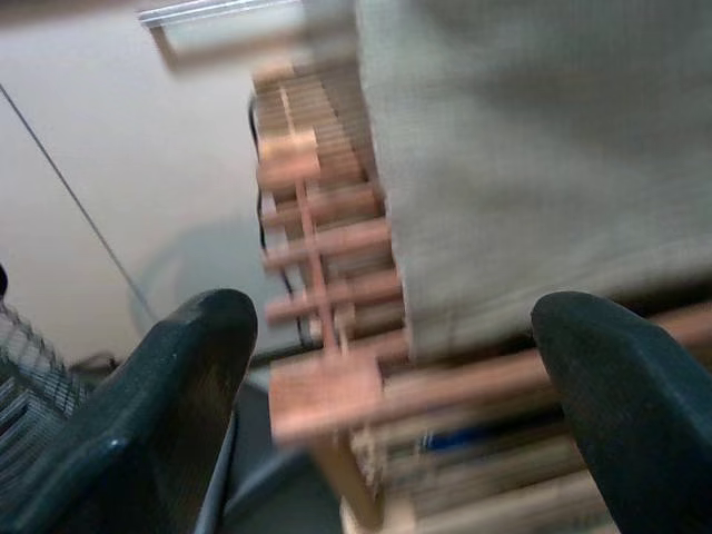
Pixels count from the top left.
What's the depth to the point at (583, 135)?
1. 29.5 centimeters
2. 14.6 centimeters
2
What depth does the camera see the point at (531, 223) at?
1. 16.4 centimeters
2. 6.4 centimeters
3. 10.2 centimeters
1
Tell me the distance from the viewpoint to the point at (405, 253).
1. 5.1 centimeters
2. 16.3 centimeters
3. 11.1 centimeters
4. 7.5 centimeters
2
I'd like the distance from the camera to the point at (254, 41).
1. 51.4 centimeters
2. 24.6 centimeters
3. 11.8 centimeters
1
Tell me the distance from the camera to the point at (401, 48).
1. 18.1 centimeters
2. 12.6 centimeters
2
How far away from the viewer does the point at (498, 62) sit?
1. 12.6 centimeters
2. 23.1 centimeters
1
